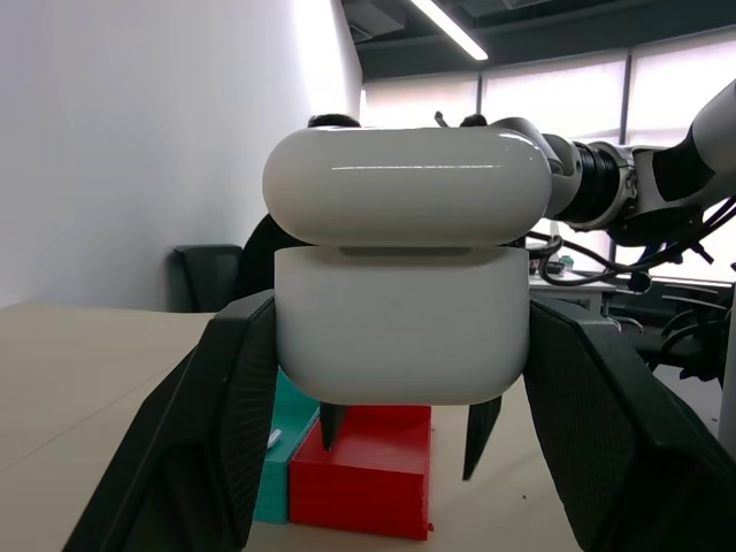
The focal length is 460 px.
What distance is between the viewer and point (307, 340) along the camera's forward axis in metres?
0.088

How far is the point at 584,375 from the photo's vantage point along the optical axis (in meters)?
0.070

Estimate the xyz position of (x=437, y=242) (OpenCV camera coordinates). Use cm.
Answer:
(1.3, -0.6, 8.2)

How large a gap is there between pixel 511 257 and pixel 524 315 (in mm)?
12

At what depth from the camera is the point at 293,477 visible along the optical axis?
25.7 centimetres

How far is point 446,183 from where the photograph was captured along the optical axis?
77 millimetres

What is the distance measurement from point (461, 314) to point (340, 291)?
23mm

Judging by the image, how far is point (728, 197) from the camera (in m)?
0.352

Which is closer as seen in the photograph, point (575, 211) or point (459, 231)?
point (459, 231)

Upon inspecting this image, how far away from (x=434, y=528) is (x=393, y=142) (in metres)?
0.264

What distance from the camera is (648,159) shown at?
0.369 metres

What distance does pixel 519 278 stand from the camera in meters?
0.087

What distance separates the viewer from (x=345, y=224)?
80 mm

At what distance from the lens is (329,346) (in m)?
0.087

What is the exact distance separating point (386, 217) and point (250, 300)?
3.4 cm

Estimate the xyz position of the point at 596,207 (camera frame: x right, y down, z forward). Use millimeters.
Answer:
(190, -59, 375)

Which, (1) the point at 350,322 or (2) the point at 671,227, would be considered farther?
(2) the point at 671,227

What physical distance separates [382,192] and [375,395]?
39 mm

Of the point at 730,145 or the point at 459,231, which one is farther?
the point at 730,145

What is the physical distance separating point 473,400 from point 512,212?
3.7 cm

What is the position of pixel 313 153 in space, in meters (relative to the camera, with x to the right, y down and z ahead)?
(-0.009, -0.022, 0.078)
